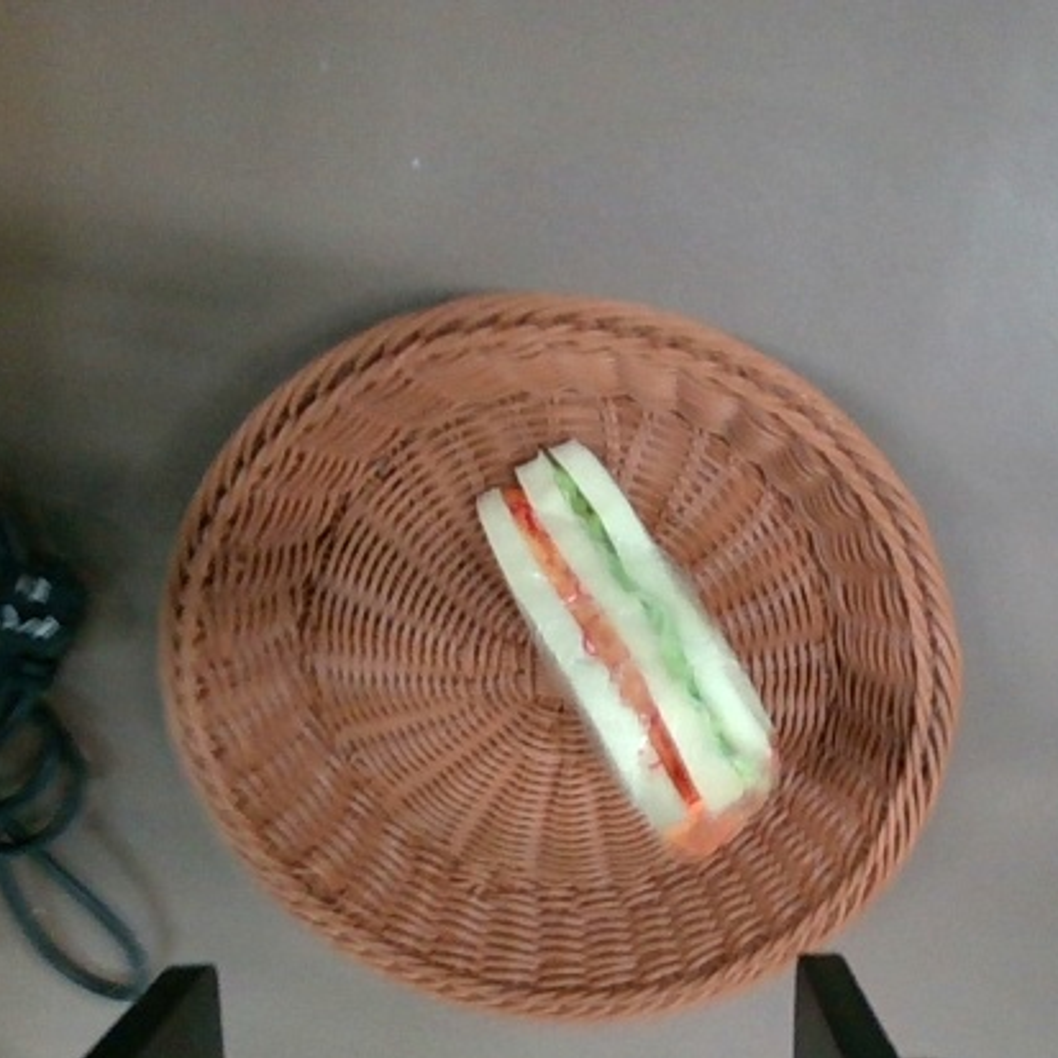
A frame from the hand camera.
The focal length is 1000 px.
Should a rope on the round reddish-brown woven basket seen at x=283, y=767 be pulled rightwards to centre it in the frame? yes
Turning the photo upside down by flipping it top to bottom, on which side would the round reddish-brown woven basket seen at x=283, y=767 appear, right or left? left
